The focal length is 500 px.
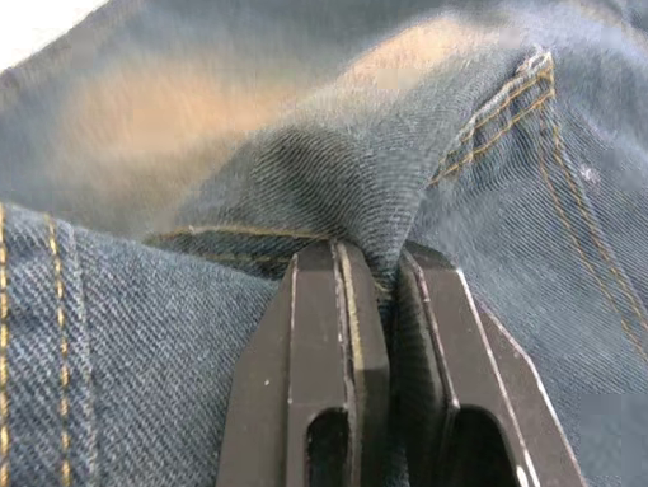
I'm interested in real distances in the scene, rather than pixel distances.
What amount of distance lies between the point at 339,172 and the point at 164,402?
50 millimetres

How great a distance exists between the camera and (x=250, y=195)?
105 millimetres

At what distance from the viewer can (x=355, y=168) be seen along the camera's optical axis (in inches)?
3.68

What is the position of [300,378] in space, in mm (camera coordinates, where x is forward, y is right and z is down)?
(61, -3, 16)

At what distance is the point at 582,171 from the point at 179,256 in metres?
0.093

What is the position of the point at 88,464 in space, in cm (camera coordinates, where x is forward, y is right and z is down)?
(6.4, -3.0, 2.8)

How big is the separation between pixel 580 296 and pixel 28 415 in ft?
0.350

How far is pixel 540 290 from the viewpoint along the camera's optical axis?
4.31 inches

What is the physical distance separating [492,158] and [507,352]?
58mm

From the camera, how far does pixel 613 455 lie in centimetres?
10.0

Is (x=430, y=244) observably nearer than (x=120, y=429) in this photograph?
No

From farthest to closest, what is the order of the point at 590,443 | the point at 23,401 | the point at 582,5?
the point at 582,5 → the point at 590,443 → the point at 23,401

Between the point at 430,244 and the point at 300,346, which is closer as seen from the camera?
the point at 300,346

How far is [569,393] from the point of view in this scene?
103 millimetres

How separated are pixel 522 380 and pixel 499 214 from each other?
0.186 ft

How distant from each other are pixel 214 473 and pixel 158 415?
0.011 meters

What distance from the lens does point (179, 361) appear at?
76mm

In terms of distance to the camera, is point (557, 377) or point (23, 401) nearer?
point (23, 401)

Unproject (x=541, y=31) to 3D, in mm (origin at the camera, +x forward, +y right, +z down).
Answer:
(130, 57, -56)

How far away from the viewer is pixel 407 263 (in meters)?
0.082

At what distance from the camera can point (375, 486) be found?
0.220 feet

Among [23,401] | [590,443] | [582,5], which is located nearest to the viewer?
[23,401]

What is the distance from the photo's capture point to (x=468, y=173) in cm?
10.9
